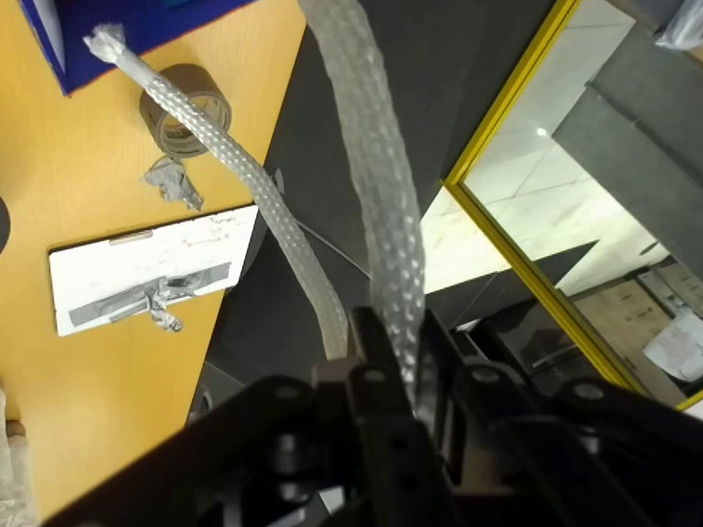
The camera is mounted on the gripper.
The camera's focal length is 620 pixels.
Say the depth of the spot at pixel 481,188. [centimetres] Format: JSON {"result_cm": 381}
Say the depth of the spot at pixel 244,346. [centimetres] Format: JSON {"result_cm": 117}
Say the depth of the spot at pixel 648,309. [centimetres] Format: JSON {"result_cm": 721}
Say the depth of the spot at pixel 153,488. [centimetres] Format: JSON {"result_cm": 9}
Say the depth of the spot at pixel 294,391. [centimetres] Format: JSON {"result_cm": 12}
